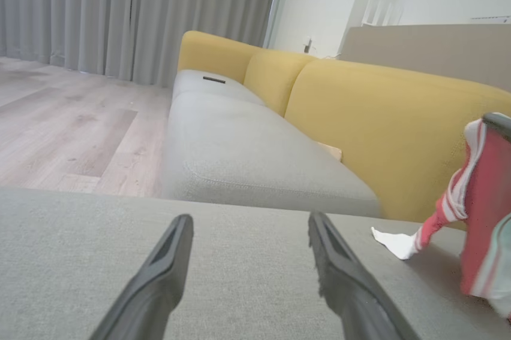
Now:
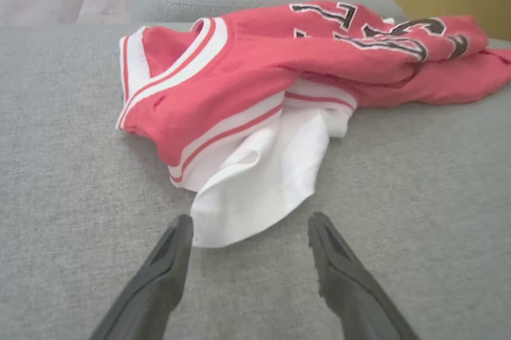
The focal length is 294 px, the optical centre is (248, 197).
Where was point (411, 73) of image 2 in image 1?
hidden
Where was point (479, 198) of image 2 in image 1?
out of view
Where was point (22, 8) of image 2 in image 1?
[69, 139]
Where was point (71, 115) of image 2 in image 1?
hidden
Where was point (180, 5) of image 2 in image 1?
[208, 180]
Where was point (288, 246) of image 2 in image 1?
out of view
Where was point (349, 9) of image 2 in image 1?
hidden
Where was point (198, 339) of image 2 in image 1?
out of view
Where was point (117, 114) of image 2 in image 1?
hidden
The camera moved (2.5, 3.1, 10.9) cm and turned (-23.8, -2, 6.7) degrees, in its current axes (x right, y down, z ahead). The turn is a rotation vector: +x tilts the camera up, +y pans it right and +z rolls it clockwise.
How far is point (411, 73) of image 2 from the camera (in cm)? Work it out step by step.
Match in image 1: hidden, so can't triangulate
Estimated depth ~ 19.7 cm
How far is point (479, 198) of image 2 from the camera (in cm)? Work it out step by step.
Match in image 1: out of view, so can't triangulate
Estimated depth ~ 17.2 cm
